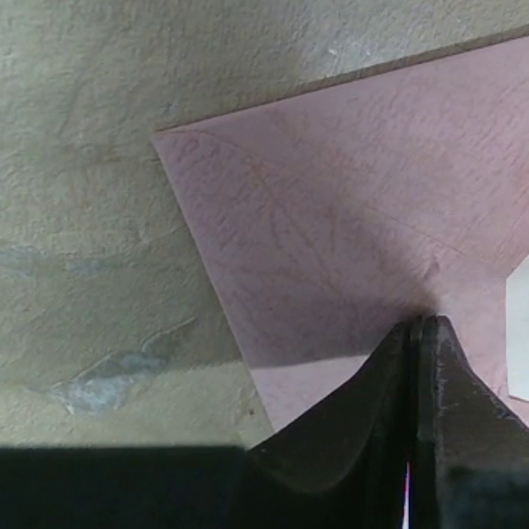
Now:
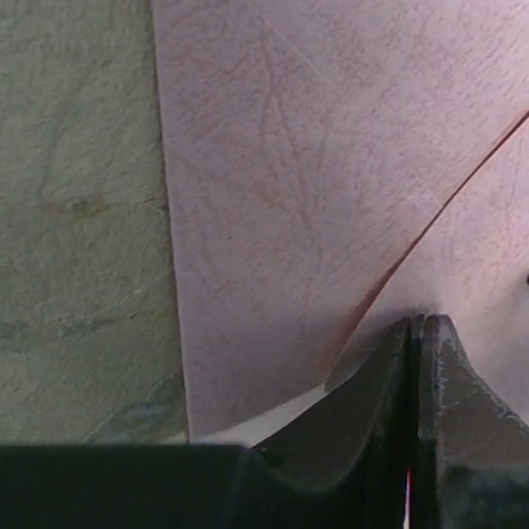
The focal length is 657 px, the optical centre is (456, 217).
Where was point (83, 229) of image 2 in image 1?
[95, 174]
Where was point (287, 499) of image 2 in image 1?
on the gripper
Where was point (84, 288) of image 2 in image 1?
[92, 230]
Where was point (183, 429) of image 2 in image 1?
[176, 387]
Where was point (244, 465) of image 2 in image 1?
on the gripper
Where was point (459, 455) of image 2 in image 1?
on the gripper
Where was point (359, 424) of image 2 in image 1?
on the gripper
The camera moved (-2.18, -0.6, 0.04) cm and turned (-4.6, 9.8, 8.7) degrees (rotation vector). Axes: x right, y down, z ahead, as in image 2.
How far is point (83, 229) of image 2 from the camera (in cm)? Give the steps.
In image 1: (95, 174)
Lens distortion: small
Without the rotation = (95, 174) rotated by (4.6, -9.8, -8.7) degrees = (-78, 184)
Parallax in x = -78 - 83 = -161 px
Pixels from centre = -78 - 456 = -534 px
Depth = (focal length · move right - pixels from centre · move ahead) / parallax = (657 · (-2.18) - (-534) · 0.04) / (-161) = (-1432.26 - (-21.36)) / (-161) = -1410.9 / (-161) = 8.8 cm
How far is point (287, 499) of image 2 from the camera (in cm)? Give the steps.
In image 1: it moves with the camera, so can't triangulate
Depth ≈ 4.2 cm
